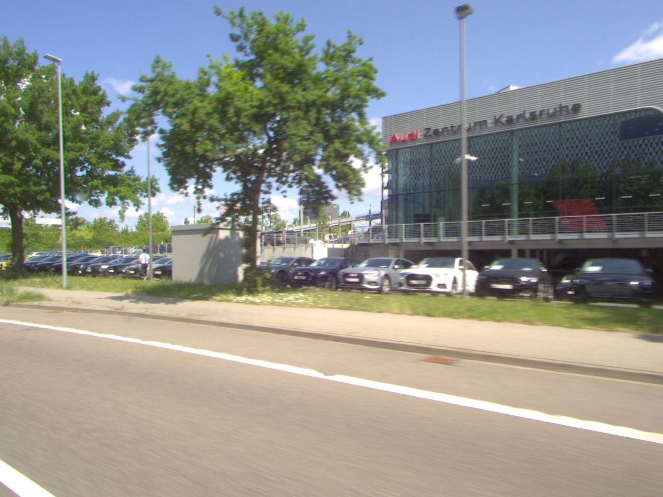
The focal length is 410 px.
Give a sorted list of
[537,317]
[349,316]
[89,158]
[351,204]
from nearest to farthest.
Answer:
[537,317] → [349,316] → [351,204] → [89,158]

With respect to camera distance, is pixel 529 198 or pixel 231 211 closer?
pixel 231 211

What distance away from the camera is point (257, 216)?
14180 mm

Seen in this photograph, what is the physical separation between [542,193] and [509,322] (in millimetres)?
68583

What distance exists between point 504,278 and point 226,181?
10.1m

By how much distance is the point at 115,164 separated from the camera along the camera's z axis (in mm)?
28098

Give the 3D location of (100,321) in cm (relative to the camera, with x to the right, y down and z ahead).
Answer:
(-573, 175, 1017)

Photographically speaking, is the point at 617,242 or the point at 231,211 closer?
the point at 231,211

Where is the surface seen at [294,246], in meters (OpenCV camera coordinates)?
(-3.27, -0.16, 36.63)

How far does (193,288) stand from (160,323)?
6.47 metres

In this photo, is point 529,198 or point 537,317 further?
point 529,198

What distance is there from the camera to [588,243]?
79.8ft

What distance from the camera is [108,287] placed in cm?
1776

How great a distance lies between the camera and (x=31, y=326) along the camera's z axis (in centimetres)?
940

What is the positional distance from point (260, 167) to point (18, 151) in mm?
15047

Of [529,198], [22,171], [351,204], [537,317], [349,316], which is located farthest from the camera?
[529,198]

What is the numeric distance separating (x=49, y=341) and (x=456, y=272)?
11.5 m

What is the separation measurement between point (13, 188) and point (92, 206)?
4867mm

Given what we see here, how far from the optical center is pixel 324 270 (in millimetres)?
16309

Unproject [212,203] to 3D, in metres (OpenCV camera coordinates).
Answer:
(-4.14, -1.51, 14.31)

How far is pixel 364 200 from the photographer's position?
14039mm

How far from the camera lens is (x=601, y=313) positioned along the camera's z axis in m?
8.48

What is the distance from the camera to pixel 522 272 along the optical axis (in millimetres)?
12306
